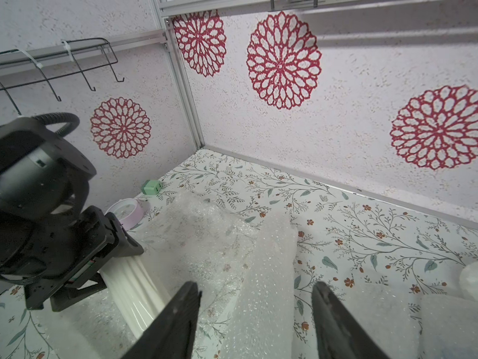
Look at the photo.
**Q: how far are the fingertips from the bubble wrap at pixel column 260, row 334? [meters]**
0.219 m

